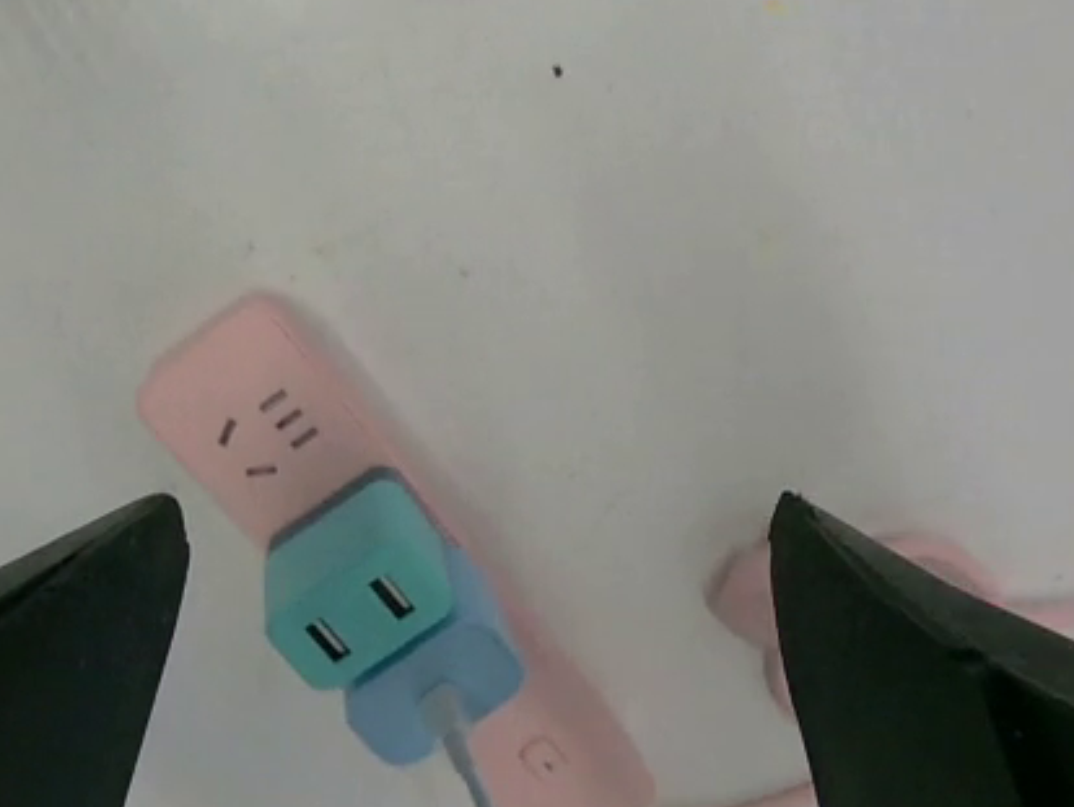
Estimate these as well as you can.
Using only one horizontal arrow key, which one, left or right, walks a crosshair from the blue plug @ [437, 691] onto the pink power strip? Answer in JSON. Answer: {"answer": "left"}
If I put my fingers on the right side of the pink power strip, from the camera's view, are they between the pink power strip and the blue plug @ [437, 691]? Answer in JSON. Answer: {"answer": "yes"}
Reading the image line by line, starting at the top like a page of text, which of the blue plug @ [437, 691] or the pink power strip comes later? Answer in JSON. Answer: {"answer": "the blue plug"}
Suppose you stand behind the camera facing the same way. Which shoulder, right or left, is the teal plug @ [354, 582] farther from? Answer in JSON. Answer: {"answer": "right"}
